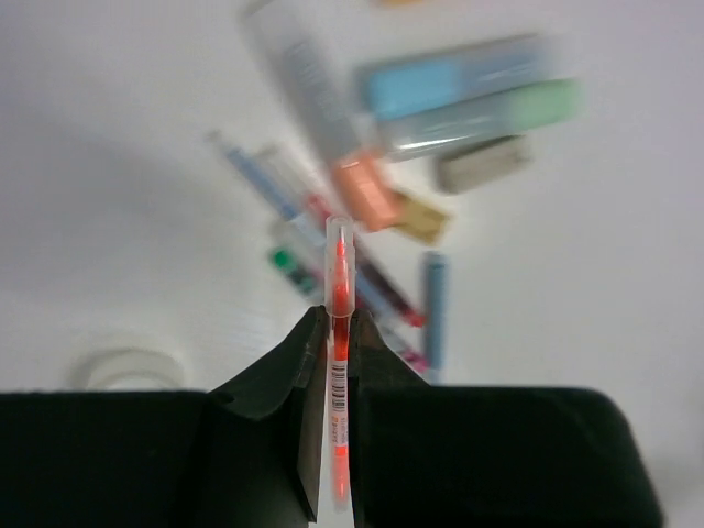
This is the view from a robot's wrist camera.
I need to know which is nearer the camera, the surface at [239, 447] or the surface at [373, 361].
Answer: the surface at [239, 447]
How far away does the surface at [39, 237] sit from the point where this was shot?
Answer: 7.5 inches
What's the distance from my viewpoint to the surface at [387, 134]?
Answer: 8.6 inches
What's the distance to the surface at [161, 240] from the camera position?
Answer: 8.2 inches
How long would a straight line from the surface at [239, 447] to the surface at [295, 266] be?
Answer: 7.2 inches
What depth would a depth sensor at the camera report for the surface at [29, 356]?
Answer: 8.2 inches
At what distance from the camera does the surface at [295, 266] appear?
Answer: 9.1 inches
